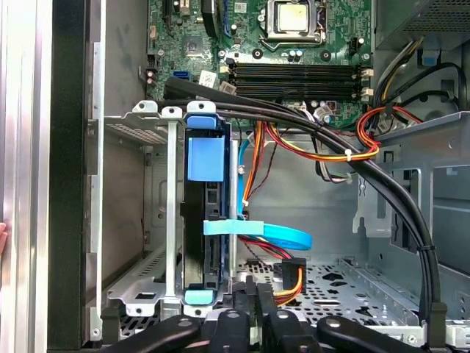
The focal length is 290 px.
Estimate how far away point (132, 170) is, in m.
0.28
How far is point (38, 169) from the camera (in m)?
0.33
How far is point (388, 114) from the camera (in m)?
0.28
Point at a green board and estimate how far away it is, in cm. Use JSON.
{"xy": [348, 16], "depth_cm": 31.9}
